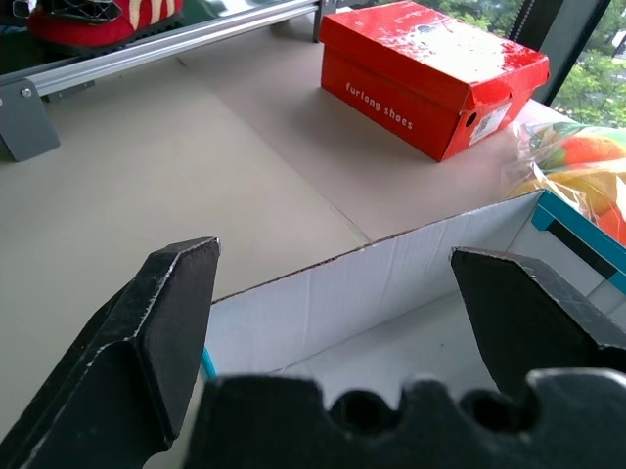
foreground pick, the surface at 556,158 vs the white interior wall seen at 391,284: The white interior wall seen at 391,284
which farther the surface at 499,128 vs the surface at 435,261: The surface at 499,128
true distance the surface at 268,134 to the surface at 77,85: 17.4cm
